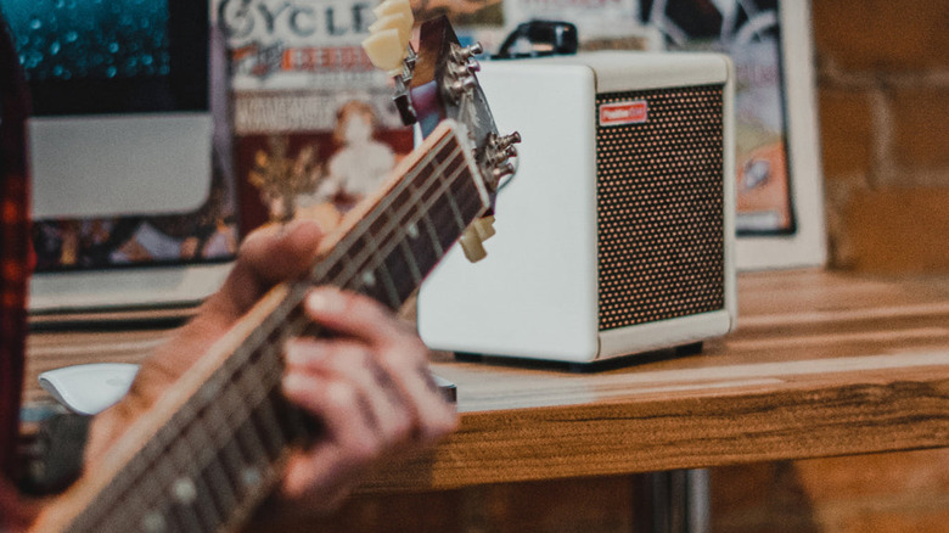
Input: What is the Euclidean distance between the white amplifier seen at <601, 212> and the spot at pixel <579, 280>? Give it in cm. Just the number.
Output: 3.9
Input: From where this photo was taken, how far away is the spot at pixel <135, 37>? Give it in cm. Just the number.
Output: 103.7
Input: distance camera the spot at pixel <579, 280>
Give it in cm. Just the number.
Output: 87.9
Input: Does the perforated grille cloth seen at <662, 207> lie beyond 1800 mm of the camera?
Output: No.
